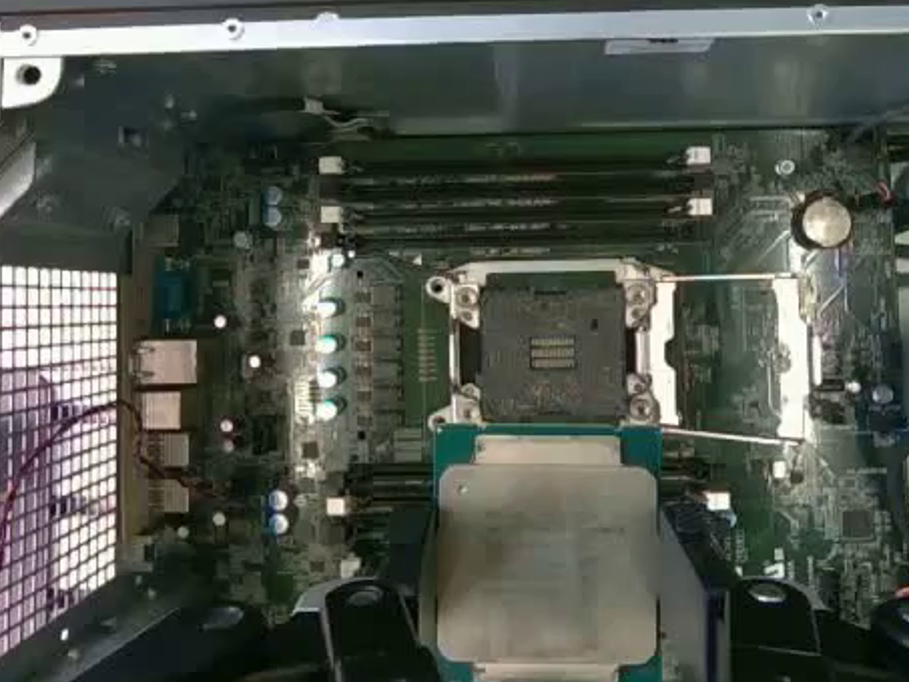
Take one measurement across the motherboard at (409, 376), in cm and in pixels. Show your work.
Real span ≈ 30.3 cm
Opposite edges: (135, 376), (897, 376)
Apparent span = 897 - 135 = 762 px
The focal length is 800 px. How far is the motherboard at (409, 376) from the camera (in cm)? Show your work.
Depth = focal length · real span / apparent span = 800 · 30.3 / 762 = 31.8 cm
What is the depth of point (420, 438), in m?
0.326
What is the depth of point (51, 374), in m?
0.252
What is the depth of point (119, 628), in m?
0.271
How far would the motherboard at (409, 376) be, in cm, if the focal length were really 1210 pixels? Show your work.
Depth = focal length · real span / apparent span = 1210 · 30.3 / 762 = 48.1 cm
